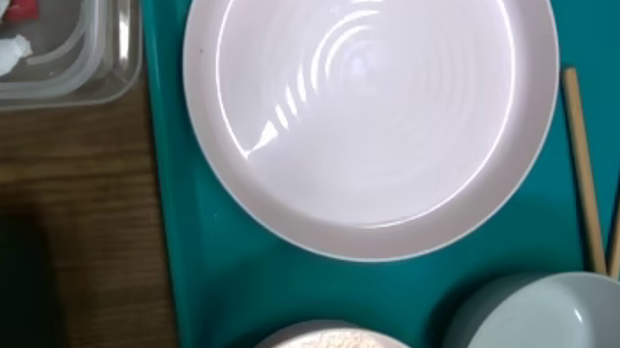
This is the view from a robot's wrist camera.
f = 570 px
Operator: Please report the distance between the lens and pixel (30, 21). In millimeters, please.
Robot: 261 millimeters
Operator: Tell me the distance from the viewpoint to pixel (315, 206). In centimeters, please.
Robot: 29 centimeters
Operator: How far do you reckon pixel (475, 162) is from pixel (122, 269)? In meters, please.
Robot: 0.19 meters
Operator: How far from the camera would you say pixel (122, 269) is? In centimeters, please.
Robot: 28 centimeters
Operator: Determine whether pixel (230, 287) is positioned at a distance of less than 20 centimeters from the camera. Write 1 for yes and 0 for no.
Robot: 0
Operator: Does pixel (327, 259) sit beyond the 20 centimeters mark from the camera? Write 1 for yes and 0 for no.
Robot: 1
